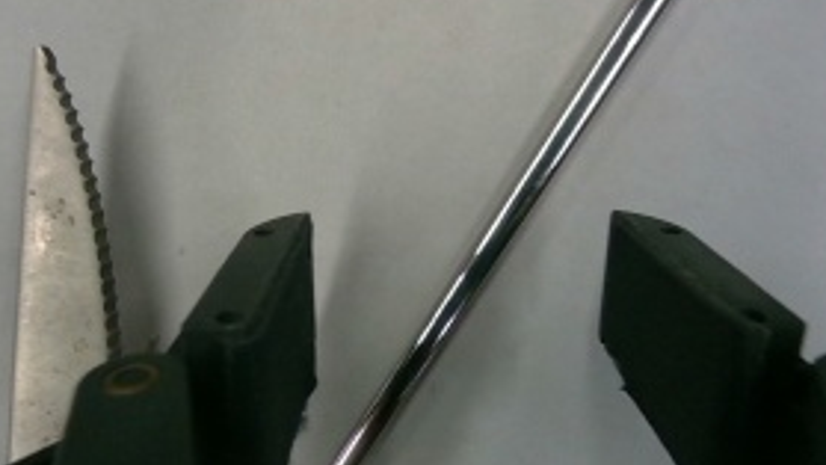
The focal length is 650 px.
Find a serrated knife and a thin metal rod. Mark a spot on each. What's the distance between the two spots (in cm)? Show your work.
Serrated knife: pixel (60, 262), depth ≈ 11.0 cm
Thin metal rod: pixel (522, 196), depth ≈ 13.0 cm
Offset in the image plane ≈ 8.4 cm
Depth offset = 13.0 − 11.0 = 2.0 cm
Distance = √(offset in the image plane² + depth offset²) = √(8.4² + 2.0²) = 8.6 cm
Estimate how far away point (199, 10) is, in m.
0.130
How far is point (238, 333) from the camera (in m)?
0.068
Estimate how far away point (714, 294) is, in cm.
7.5
